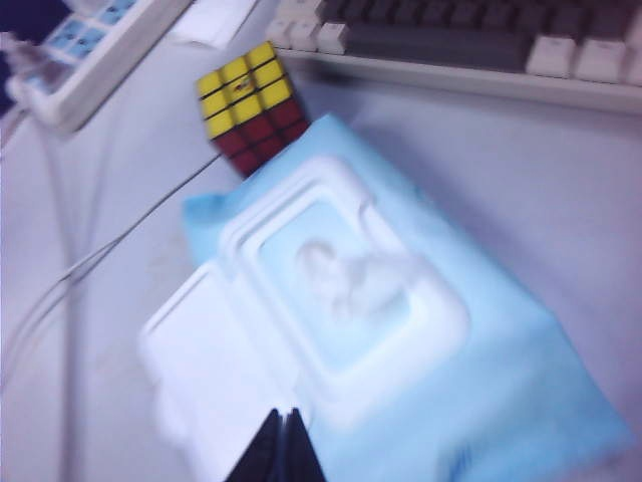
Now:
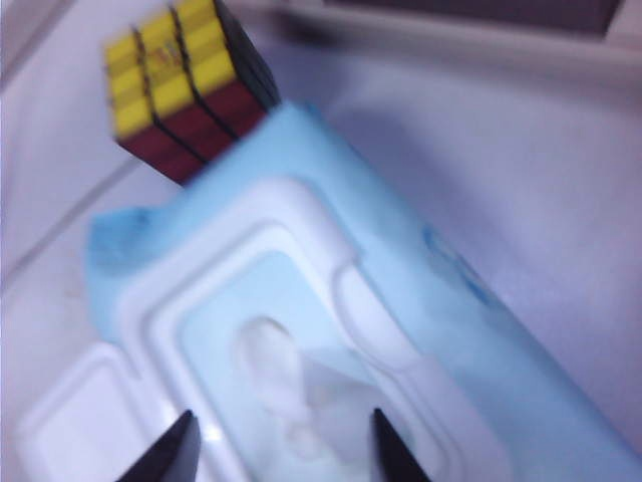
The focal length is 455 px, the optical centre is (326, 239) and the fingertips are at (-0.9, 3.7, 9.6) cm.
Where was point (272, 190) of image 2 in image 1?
[318, 163]
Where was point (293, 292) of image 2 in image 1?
[333, 223]
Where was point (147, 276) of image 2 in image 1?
[237, 219]
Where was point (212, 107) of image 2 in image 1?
[273, 117]
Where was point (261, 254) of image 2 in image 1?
[312, 202]
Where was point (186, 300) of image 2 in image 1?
[264, 231]
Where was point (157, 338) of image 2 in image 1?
[246, 256]
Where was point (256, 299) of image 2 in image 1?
[309, 229]
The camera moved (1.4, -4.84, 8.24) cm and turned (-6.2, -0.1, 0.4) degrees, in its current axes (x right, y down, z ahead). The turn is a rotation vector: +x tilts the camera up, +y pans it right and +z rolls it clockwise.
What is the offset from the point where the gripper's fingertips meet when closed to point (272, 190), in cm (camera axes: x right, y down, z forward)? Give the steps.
Match in image 1: (318, 163)
Lens distortion: small
With the camera's turn undone = (318, 163) rotated by (6.2, 0.1, -0.4) degrees = (318, 111)
Shift in y = 111 − 190 = -79 px
Pixels from centre = 111 − 239 = -128 px
Depth = (focal length × move down − pixels from centre × move ahead) ÷ shift = (455 × (-4.84) − (-128) × 8.24) ÷ (-79) = (-2202.2 − (-1054.72)) ÷ (-79) = -1147.48 ÷ (-79) = 14.5 cm
Right of the camera = (x − centre x) × depth ÷ focal length = (272 − 326) × 14.5 ÷ 455 = -1.7 cm
Down from the camera = (y − centre y) × depth ÷ focal length = (190 − 239) × 14.5 ÷ 455 = -1.6 cm
From the fingertips = (right, down, depth) − fingertips = (-1.7, -1.6, 14.5) − (-0.9, 3.7, 9.6) = (-0.8, -5.3, 4.9) cm
Would closing now pinch that exact spot? no
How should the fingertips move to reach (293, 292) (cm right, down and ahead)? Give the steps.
Match in image 1: (333, 223)
Lens distortion: small
With the camera's turn undone = (333, 223) rotated by (6.2, 0.1, -0.4) degrees = (334, 173)
Shift in y = 173 − 292 = -119 px
Pixels from centre = 173 − 239 = -66 px
Depth = (focal length × move down − pixels from centre × move ahead) ÷ shift = (455 × (-4.84) − (-66) × 8.24) ÷ (-119) = (-2202.2 − (-543.84)) ÷ (-119) = -1658.36 ÷ (-119) = 13.9 cm
Right of the camera = (x − centre x) × depth ÷ focal length = (293 − 326) × 13.9 ÷ 455 = -1.0 cm
Down from the camera = (y − centre y) × depth ÷ focal length = (292 − 239) × 13.9 ÷ 455 = 1.6 cm
From the fingertips = (right, down, depth) − fingertips = (-1.0, 1.6, 13.9) − (-0.9, 3.7, 9.6) = (-0.1, -2.1, 4.3) cm
Would closing now pinch that exact spot? no
